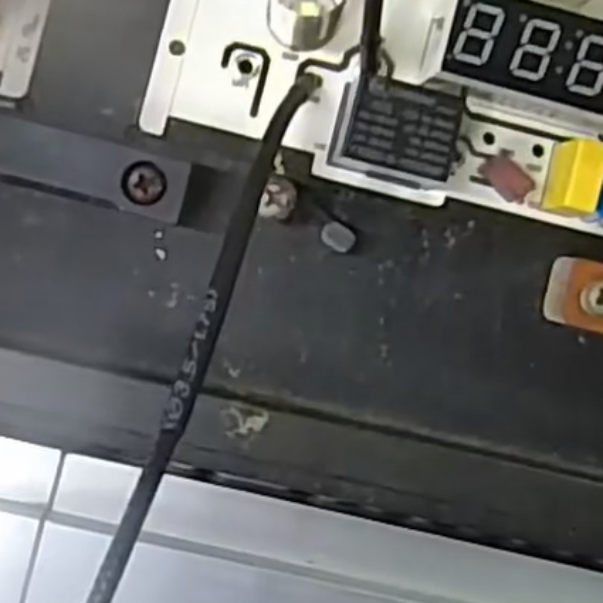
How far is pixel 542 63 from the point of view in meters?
0.154

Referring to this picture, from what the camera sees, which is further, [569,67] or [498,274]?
[498,274]

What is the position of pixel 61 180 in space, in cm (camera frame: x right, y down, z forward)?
(-4.1, -2.0, 15.5)

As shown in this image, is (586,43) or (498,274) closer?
(586,43)

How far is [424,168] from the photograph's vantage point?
0.172 meters

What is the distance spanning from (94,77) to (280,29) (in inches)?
1.40

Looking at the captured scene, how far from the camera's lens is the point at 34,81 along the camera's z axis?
6.50 inches

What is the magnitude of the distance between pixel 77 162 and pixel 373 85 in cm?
5.7

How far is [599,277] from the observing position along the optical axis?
6.55 inches

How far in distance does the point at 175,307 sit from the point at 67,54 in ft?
0.165

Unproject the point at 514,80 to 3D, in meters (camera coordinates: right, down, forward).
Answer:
(0.036, -0.038, 0.155)

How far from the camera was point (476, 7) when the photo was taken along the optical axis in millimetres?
153

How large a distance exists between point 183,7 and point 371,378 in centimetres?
7.7

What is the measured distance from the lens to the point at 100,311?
0.169 meters

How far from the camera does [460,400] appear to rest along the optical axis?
178 mm

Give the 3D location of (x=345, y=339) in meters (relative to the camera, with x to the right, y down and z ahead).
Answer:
(0.008, 0.007, 0.174)

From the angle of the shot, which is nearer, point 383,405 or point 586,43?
point 586,43

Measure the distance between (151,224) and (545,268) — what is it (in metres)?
0.075

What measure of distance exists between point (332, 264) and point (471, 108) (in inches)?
1.57

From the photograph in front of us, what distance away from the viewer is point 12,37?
0.164m

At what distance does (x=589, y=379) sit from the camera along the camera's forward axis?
180 millimetres
